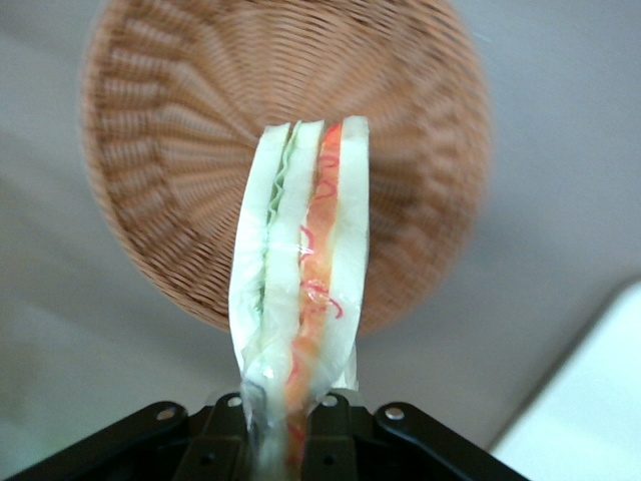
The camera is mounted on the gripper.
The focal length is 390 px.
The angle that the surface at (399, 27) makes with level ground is 65 deg.
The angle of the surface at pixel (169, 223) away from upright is 38 deg.
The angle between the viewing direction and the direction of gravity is 22 deg.
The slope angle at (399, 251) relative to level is 51 deg.
